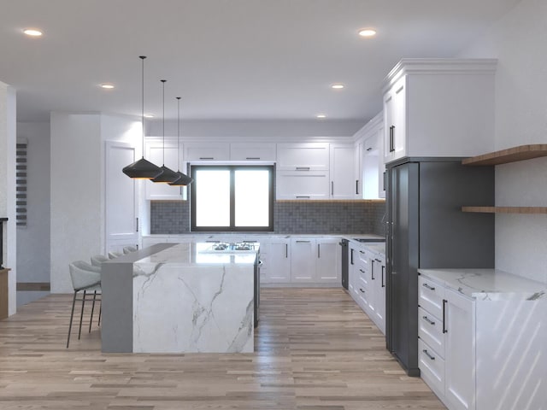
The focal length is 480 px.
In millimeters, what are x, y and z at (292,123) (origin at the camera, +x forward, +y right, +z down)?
(8336, 331, -1403)

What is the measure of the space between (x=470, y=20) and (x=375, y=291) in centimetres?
298

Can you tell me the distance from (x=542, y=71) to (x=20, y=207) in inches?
322

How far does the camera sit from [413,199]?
3785 millimetres

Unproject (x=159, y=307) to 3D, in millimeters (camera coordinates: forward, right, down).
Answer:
(4531, -1066, 963)

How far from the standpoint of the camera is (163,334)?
4.54 m

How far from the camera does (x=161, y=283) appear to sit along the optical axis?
4.53 meters

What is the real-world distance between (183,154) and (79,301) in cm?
284

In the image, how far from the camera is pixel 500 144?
3725 mm

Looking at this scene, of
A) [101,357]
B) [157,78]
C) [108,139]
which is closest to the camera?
[101,357]

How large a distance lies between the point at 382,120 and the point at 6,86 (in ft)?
15.2

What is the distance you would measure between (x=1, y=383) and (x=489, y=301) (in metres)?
3.56

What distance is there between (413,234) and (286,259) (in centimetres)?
435

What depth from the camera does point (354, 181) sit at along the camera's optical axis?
26.6ft

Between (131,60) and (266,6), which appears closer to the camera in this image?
(266,6)

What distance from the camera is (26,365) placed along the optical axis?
418 cm

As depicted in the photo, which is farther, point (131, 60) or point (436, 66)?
point (131, 60)

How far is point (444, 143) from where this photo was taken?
150 inches

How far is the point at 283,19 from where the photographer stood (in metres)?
3.73

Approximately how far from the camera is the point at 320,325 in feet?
18.2

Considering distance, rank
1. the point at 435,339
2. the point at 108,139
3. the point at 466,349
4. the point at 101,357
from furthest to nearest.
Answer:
the point at 108,139, the point at 101,357, the point at 435,339, the point at 466,349

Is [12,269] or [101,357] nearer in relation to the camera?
[101,357]

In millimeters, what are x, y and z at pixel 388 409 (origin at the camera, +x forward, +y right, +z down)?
(3258, 772, 1375)
